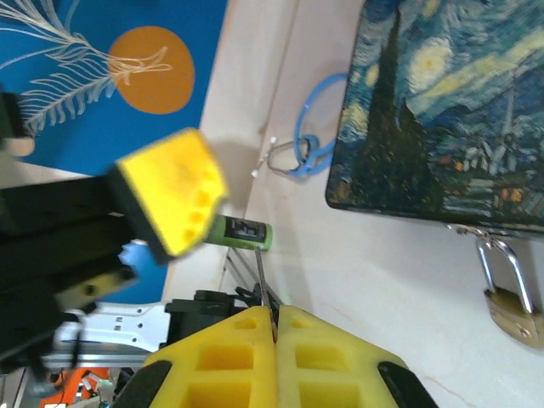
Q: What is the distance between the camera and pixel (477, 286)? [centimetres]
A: 22.7 centimetres.
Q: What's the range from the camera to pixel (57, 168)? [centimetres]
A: 62.7 centimetres.
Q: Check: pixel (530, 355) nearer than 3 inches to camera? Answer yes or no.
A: No.
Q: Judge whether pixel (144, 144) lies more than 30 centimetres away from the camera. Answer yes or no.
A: Yes.
